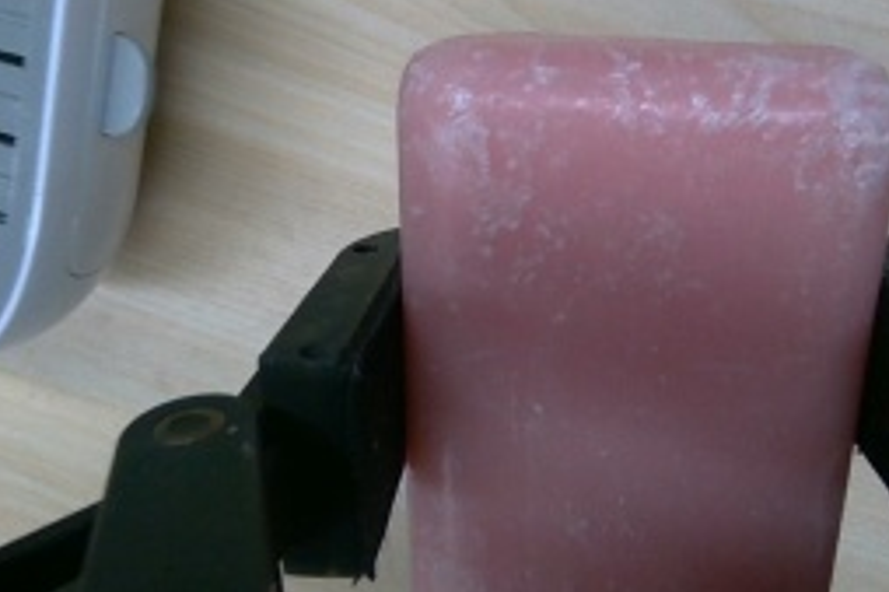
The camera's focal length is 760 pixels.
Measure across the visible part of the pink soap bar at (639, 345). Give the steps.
Real span ~ 4.4 cm
Endpoints: (411, 345), (866, 345)
Span in pixels = 866 - 411 = 455 px
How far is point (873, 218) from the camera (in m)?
0.07
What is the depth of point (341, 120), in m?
0.19
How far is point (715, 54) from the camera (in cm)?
6.8
